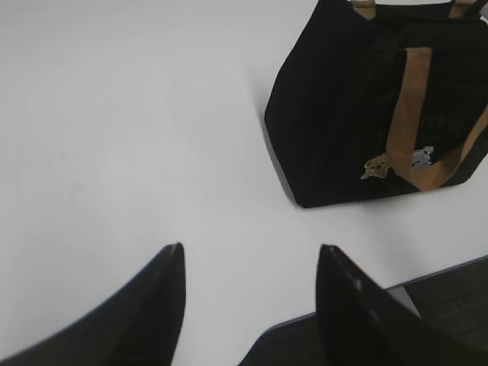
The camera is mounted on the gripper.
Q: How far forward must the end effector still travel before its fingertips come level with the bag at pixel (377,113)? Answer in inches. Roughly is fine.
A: Close to 8 in.
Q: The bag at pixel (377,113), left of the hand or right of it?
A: For the bag at pixel (377,113), it's right.
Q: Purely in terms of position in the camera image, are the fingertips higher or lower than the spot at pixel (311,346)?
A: In the camera image, the fingertips appear higher than the spot at pixel (311,346).
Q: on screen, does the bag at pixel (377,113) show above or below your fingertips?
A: In the image, the bag at pixel (377,113) is above the fingertips.
